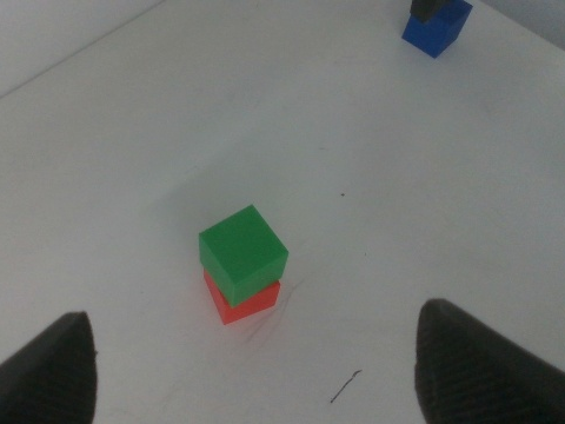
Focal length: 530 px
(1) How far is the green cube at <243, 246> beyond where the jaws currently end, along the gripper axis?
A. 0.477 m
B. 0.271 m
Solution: B
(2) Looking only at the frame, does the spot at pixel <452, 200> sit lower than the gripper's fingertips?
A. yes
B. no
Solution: B
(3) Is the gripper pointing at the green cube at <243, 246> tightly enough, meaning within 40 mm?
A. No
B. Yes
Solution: A
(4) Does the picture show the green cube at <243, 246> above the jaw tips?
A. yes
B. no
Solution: A
